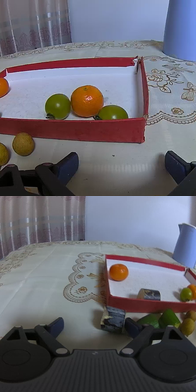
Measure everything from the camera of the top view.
The distance of the spot at [192, 142] from the red tray at [52, 128] is about 155 mm.
The scene depth at the red tray at [52, 128] is 174 mm.
Depth comparison of the spot at [10, 69] and the spot at [192, 142]: the farther is the spot at [10, 69].
With the spot at [140, 132] set to zero depth, the spot at [73, 64] sits at 172 mm.
A straight line from the spot at [147, 94] to the spot at [137, 129] would be 51 mm long.
Checking the spot at [24, 130] against the spot at [137, 129], the one with less depth is the spot at [137, 129].
The spot at [147, 94] sits 190 mm from the camera.
